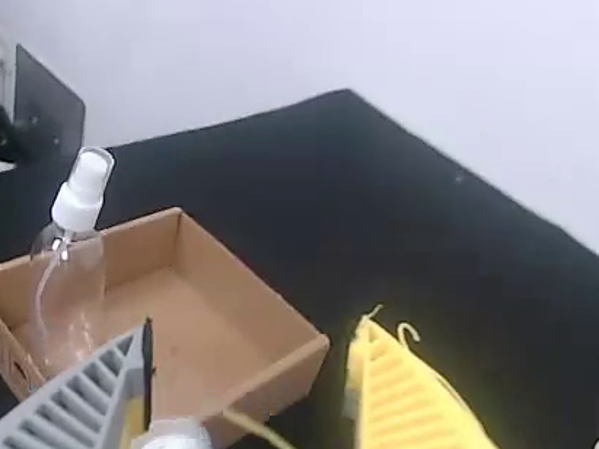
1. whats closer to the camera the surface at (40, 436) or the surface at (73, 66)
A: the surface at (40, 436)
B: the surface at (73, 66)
A
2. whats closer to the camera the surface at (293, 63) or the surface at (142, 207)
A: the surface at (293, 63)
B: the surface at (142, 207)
B
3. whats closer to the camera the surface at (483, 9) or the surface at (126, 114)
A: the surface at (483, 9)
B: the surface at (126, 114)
A
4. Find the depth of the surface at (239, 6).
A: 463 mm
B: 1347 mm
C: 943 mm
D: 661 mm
C
